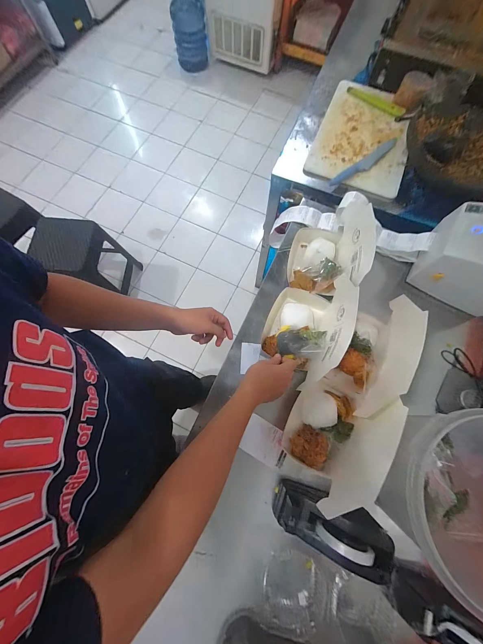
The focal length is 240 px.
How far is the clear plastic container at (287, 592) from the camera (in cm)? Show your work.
Edge pixels: (293, 548), (288, 635)
True span ≈ 16.6 cm
Apparent span = √((293 - 288)² + (635 - 548)²) = 87 px
Depth = focal length · true span / apparent span = 240 · 16.6 / 87 = 45.8 cm
